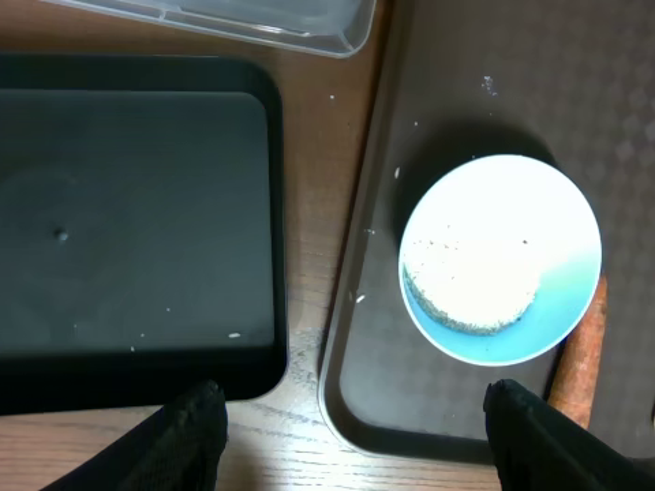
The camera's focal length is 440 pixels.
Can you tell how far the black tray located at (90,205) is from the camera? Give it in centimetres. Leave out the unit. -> 27.0
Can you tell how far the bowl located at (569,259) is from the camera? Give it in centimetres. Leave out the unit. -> 26.3
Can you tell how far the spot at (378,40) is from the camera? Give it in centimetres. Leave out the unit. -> 27.0
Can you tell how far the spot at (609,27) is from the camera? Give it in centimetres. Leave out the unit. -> 27.6
